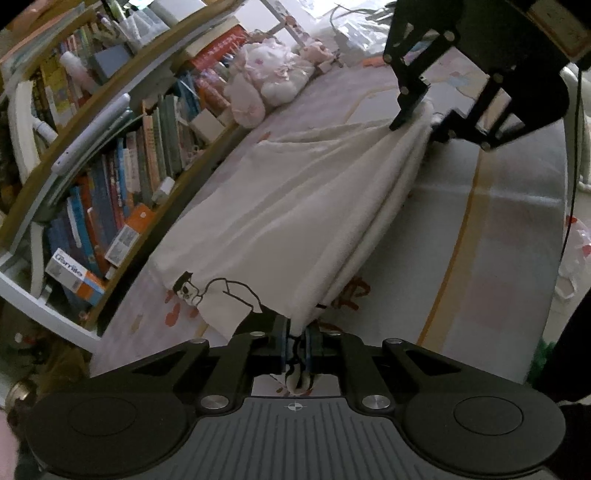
* **the pale printed mat located at (x=488, y=258) distance from the Usmile box located at (x=74, y=273):** 0.63 meters
* **the low bookshelf located at (x=110, y=166) distance from the spot at (x=323, y=271):** 0.58 meters
* **the spot at (x=65, y=335) distance from the spot at (x=295, y=31):** 0.93 meters
